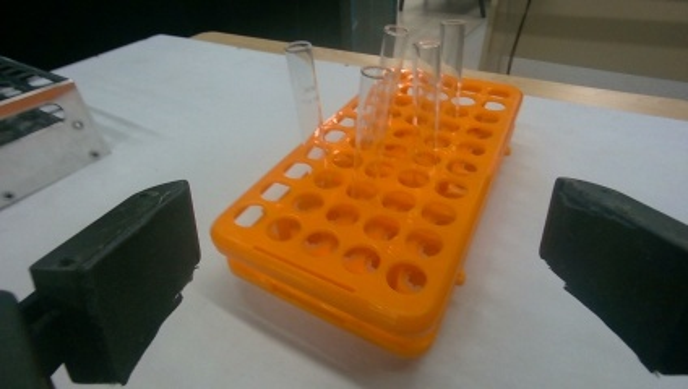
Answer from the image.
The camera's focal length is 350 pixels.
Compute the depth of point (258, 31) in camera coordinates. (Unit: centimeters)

It's about 101.1 cm away.

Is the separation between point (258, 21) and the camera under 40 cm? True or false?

false

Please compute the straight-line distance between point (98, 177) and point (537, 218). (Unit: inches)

Just about 14.2 in.

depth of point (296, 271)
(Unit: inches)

Its depth is about 6.4 in.

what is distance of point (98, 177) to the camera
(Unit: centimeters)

The depth is 31.1 cm.

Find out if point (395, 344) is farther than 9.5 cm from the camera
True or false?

true

